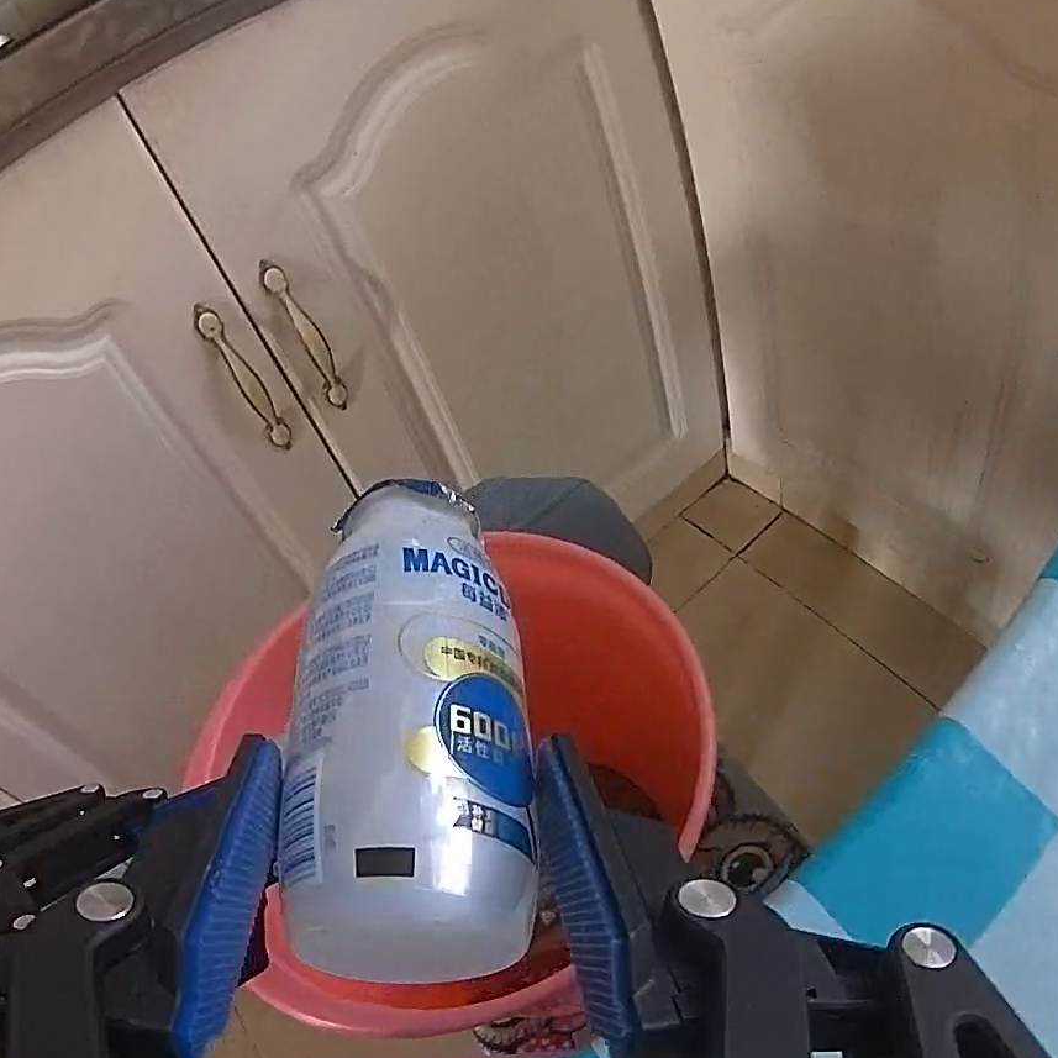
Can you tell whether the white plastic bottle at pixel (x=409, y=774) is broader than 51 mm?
no
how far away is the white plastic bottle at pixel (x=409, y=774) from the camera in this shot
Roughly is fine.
4 in
